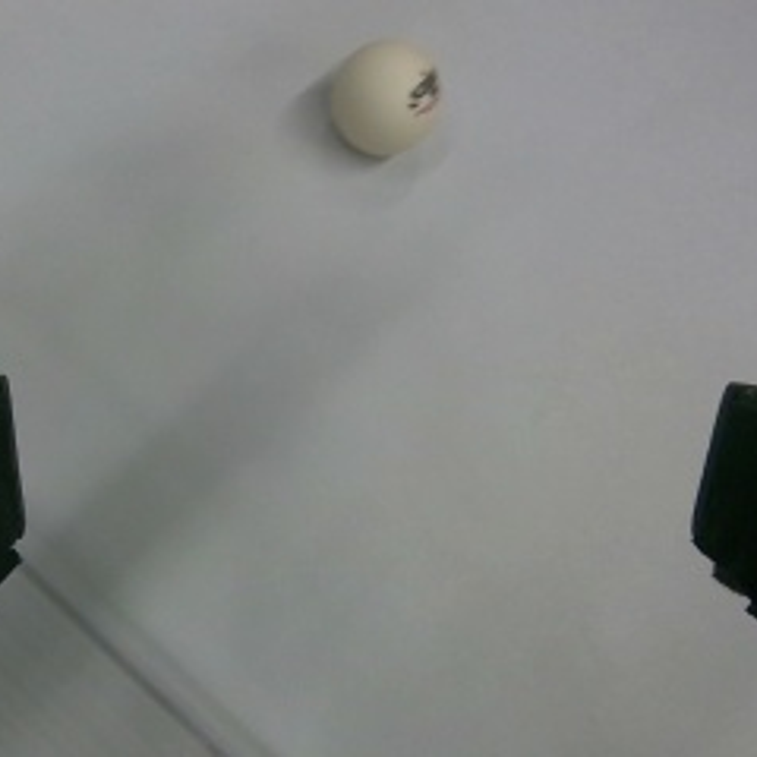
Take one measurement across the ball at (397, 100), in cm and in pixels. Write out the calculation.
True size ≈ 3.9 cm
Edge pixels: (329, 100), (440, 100)
Apparent size = 440 − 329 = 111 px
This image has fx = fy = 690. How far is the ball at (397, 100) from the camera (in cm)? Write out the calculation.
Distance = focal length × true size ÷ apparent size = 690 × 3.9 ÷ 111 = 24.2 cm
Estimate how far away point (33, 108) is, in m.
0.25
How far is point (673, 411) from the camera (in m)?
0.26
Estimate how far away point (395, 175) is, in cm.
26.8
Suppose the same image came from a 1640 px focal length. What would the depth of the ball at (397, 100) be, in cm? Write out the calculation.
Distance = focal length × true size ÷ apparent size = 1640 × 3.9 ÷ 111 = 57.6 cm
